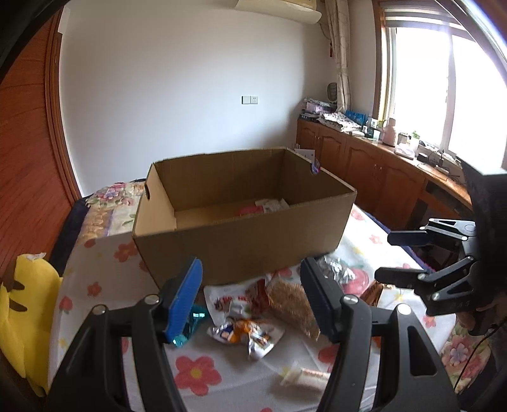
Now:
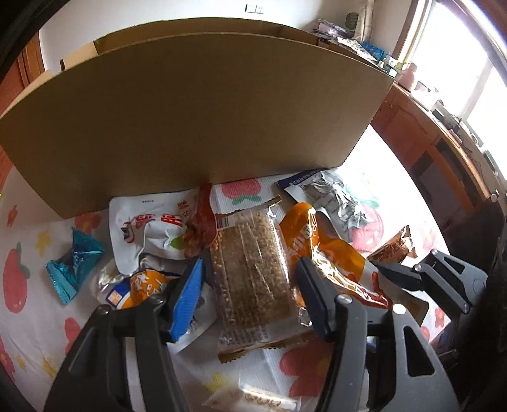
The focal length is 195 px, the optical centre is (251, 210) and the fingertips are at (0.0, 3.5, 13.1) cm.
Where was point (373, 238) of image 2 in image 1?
[361, 285]
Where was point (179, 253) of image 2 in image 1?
[249, 316]
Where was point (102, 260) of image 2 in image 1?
[207, 319]
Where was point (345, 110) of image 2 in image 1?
[331, 224]
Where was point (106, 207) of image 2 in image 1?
[201, 291]
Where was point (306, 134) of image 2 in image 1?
[312, 240]
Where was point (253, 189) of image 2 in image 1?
[287, 273]
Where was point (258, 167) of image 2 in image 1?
[287, 261]
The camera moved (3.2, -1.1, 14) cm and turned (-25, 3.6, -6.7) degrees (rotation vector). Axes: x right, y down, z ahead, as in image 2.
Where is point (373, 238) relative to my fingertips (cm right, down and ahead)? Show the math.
Same point in image 1: (361, 285)
Lens distortion: too large to triangulate
Depth by eye ≈ 16.3 cm
Right of the camera ≈ 11.9 cm
Down from the camera ≈ 2.7 cm
Offset = (right, down, depth) − fingertips = (11.9, 2.7, 16.3) − (0.0, 3.5, 13.1) = (11.9, -0.8, 3.2) cm
If I closed now, would that point be between the fingertips? no
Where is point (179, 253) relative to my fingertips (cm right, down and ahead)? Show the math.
Same point in image 1: (249, 316)
Lens distortion: too large to triangulate
Depth by eye ≈ 12.1 cm
Right of the camera ≈ -4.8 cm
Down from the camera ≈ 2.8 cm
Offset = (right, down, depth) − fingertips = (-4.8, 2.8, 12.1) − (0.0, 3.5, 13.1) = (-4.8, -0.7, -1.0) cm
If I closed now, would that point be between the fingertips? maybe
